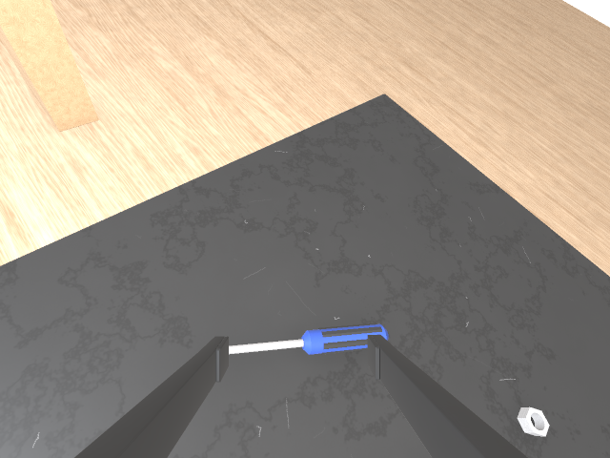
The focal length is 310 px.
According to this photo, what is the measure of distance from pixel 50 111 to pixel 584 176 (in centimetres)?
221.7

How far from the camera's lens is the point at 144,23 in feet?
4.583

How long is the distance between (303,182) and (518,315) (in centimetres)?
18.2

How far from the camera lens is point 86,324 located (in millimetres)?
160

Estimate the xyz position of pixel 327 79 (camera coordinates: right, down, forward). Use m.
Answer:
(0.106, -0.708, 1.480)

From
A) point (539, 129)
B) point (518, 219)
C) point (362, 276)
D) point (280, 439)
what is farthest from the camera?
point (539, 129)

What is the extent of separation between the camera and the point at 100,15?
4.450 ft

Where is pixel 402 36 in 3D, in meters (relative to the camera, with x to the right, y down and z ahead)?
(0.594, -1.168, 1.896)

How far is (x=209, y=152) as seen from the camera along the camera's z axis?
1088mm

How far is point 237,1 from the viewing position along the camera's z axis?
1.683m

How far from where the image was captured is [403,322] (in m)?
0.200

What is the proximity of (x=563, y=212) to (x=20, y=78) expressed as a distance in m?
2.161

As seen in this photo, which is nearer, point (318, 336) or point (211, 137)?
point (318, 336)

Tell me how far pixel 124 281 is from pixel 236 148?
101.3 cm

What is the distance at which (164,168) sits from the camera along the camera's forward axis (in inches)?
39.81

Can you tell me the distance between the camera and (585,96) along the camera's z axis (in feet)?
6.629

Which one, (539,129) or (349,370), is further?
(539,129)
